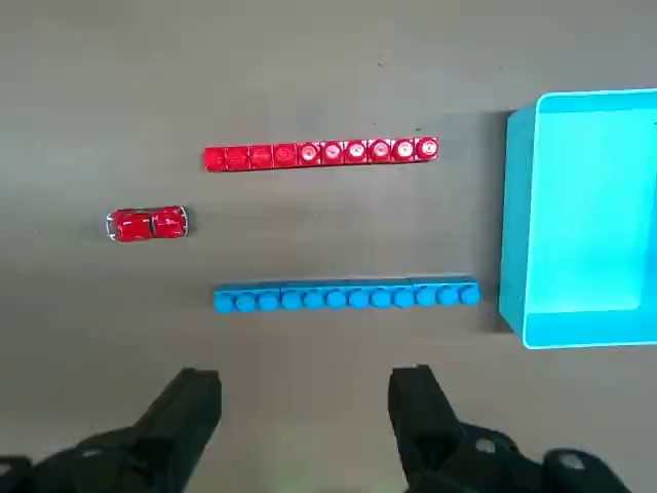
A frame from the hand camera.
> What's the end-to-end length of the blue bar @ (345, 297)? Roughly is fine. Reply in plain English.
around 38 cm
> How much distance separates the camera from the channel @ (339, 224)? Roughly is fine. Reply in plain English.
Depth: 58 cm.
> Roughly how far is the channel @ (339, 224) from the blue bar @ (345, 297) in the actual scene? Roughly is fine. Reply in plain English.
About 11 cm, straight-line.
